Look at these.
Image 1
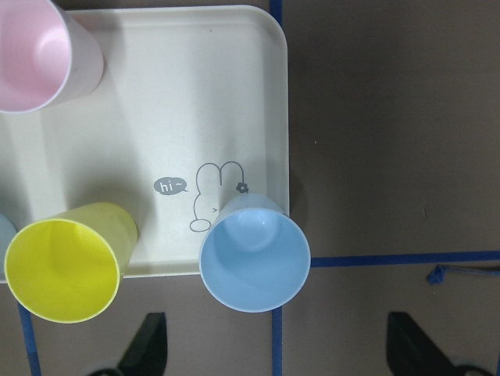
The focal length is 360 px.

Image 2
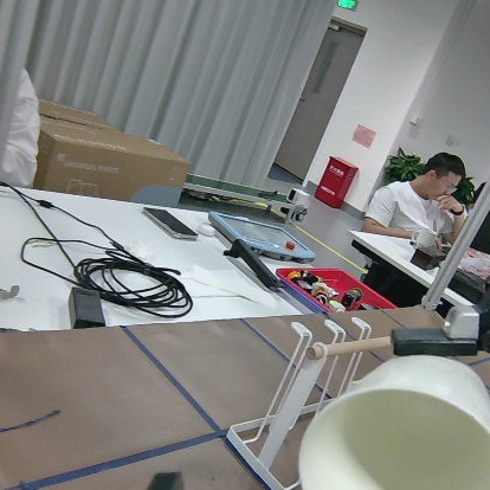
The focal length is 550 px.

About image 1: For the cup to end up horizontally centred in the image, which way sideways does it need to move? Right
